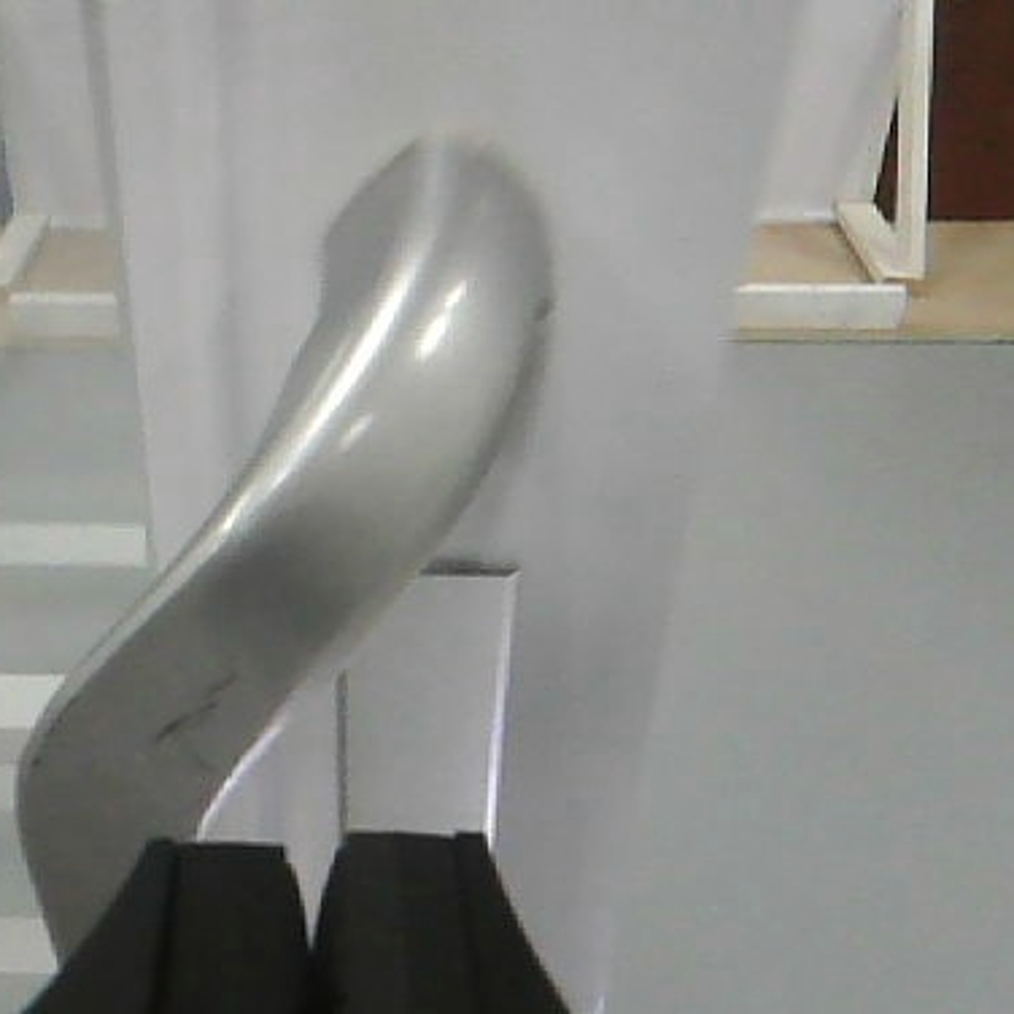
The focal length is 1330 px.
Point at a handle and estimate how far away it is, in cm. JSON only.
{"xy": [327, 540], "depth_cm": 15.4}
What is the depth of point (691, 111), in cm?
16.5
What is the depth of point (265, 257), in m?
0.184
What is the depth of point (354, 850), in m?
0.106
